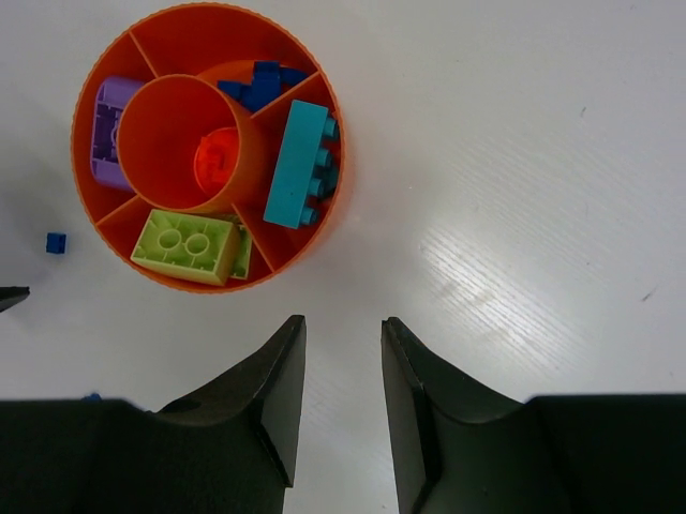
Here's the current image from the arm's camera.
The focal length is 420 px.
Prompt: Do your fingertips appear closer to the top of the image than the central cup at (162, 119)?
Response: no

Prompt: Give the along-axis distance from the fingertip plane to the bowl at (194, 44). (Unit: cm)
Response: 17.9

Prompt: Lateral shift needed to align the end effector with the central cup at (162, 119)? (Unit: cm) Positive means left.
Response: 9.5

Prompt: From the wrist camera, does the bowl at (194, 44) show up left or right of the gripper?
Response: left

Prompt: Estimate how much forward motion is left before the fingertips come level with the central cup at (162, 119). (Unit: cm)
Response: 12.0

